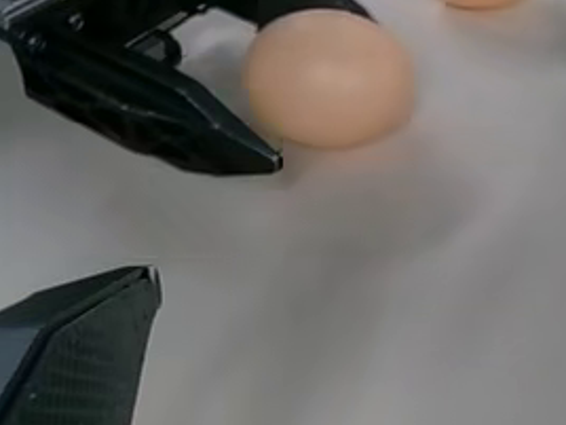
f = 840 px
what is distance of the spot at pixel (x=3, y=168) to the camera
Roughly 26.9 centimetres
Tell me whether the spot at pixel (x=267, y=330) is closer to the camera than the spot at pixel (x=491, y=26).
Yes
How far is the spot at pixel (x=491, y=26) to the spot at pixel (x=267, y=330)?
Roughly 16.7 centimetres
Next: the spot at pixel (x=486, y=387) or the spot at pixel (x=434, y=106), which is closer to the camera?
The spot at pixel (x=486, y=387)
Any idea how far the spot at pixel (x=434, y=106) is from the spot at pixel (x=153, y=119)?
Roughly 9.6 centimetres
For this image, determine the depth of the spot at pixel (x=17, y=379).
Roughly 7.2 centimetres
distance camera the spot at pixel (x=153, y=119)
Roughly 23.6 centimetres
Give the 3D distance separating the spot at pixel (x=17, y=379) and the spot at pixel (x=486, y=387).
Roughly 14.0 centimetres
